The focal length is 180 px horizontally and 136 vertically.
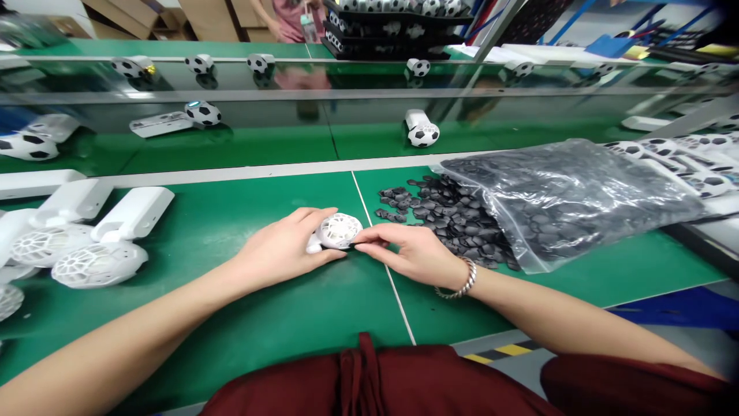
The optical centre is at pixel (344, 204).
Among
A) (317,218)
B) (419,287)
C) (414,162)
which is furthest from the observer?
(414,162)

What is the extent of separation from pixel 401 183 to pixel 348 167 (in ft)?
0.367

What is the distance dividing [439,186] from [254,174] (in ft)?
1.142

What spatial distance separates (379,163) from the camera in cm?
36.3

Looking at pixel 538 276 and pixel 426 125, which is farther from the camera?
pixel 426 125

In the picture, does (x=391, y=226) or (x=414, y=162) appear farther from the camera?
(x=414, y=162)

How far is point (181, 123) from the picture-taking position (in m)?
0.396

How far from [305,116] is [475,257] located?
73.32 inches

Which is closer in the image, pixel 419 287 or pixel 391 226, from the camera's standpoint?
pixel 391 226

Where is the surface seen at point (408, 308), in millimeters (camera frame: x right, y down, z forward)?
(78, 169, 221)

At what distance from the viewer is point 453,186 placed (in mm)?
320

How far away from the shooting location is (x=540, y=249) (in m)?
0.245

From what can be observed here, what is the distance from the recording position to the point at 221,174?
338 millimetres

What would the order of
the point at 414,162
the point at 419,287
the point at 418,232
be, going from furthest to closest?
the point at 414,162 > the point at 419,287 > the point at 418,232

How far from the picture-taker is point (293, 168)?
13.87 inches

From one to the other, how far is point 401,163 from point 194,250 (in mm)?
391

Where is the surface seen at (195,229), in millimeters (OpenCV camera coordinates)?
(-226, 48, 272)

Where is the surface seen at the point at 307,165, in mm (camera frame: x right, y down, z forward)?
(-75, -104, 359)

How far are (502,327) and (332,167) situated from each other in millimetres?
391

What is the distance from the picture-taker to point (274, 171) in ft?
1.132

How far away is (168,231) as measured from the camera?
0.885 ft

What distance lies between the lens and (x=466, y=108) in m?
1.943

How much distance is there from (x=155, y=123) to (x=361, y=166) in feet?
1.458
